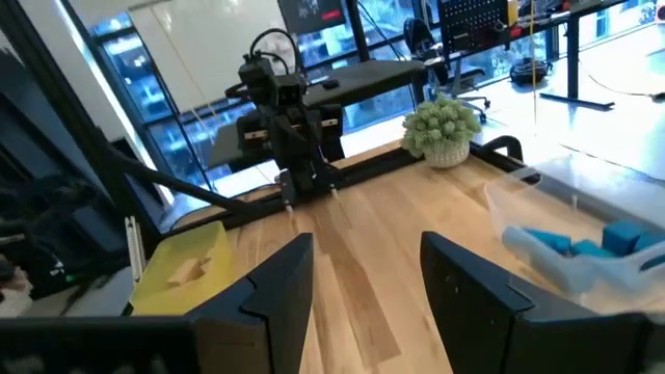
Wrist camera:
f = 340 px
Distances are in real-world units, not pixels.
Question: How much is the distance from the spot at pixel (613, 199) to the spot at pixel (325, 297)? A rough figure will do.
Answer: 0.4m

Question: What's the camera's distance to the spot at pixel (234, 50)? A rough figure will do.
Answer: 3.0m

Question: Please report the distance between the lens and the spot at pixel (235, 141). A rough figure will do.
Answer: 1.2m

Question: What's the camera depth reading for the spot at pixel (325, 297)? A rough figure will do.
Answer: 0.5m

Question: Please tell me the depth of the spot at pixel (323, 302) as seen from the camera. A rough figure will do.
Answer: 0.5m

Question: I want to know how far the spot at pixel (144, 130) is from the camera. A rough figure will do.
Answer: 3.4m

